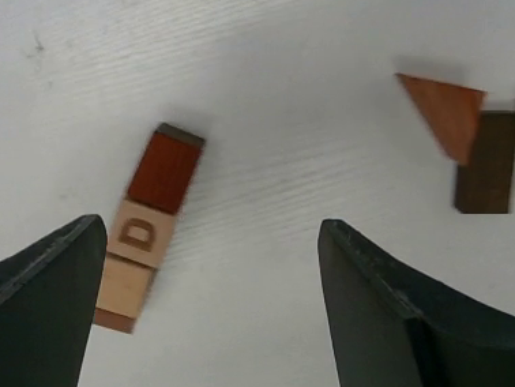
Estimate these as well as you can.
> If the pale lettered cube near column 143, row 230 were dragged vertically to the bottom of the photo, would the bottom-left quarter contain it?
yes
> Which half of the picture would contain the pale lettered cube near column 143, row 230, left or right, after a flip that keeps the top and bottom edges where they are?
right
